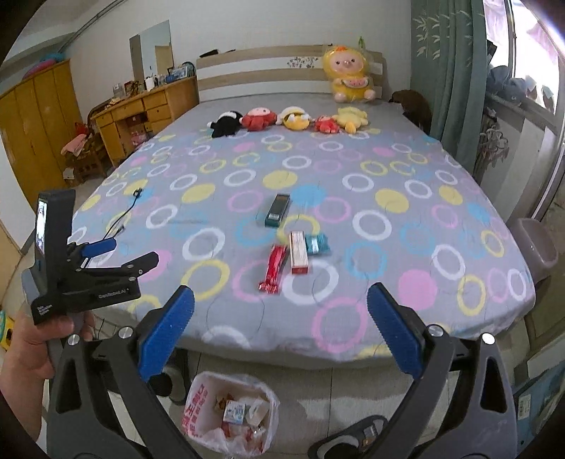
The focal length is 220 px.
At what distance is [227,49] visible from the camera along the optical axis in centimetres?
152.8

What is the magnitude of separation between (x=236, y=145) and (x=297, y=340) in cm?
84.3

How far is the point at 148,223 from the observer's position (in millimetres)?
569

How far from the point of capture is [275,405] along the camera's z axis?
0.406 metres

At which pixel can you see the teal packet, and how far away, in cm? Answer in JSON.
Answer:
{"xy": [317, 244], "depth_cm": 46.1}

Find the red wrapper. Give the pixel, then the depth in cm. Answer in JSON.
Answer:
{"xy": [274, 269], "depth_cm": 41.4}

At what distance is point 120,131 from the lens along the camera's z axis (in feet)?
5.524

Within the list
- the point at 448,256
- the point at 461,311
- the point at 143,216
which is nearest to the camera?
the point at 461,311

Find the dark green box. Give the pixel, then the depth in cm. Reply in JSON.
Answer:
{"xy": [278, 210], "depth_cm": 54.6}

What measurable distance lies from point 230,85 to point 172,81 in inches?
23.13

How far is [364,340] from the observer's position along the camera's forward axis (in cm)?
32.3

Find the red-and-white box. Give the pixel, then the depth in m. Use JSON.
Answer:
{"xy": [299, 252], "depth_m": 0.436}

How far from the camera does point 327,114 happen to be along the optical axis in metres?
1.235

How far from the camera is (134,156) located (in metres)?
1.004

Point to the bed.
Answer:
(373, 331)

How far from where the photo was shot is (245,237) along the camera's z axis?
20.00 inches

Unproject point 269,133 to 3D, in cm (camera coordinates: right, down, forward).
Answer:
(-6.6, -45.5, 100.0)

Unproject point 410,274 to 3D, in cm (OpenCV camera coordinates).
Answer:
(27.5, 10.2, 40.1)

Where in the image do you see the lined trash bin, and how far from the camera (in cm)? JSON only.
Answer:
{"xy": [201, 399], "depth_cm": 44.6}

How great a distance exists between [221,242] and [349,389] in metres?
0.653

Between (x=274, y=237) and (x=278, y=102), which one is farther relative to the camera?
(x=278, y=102)

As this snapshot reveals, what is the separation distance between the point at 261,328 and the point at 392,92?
2216mm

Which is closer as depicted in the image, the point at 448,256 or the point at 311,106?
the point at 448,256
